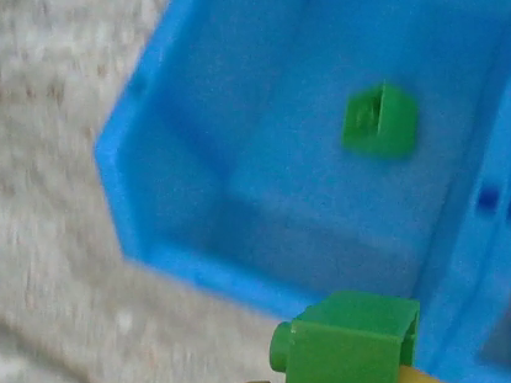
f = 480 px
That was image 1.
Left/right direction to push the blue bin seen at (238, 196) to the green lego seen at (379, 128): right.
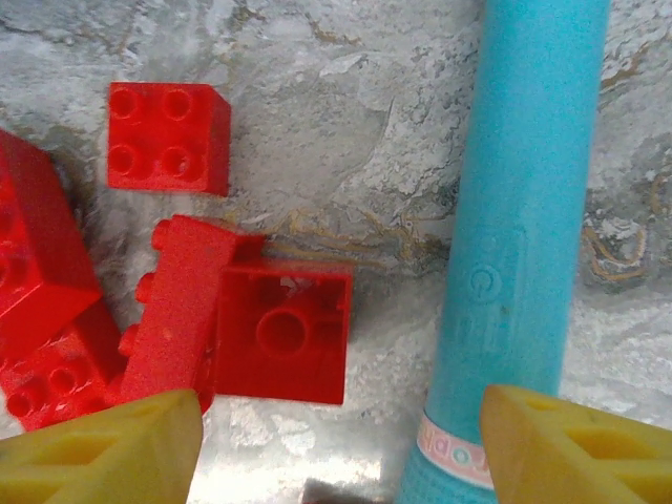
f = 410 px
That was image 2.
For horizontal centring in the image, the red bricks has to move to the right.
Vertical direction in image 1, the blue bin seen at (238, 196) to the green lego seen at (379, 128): up.
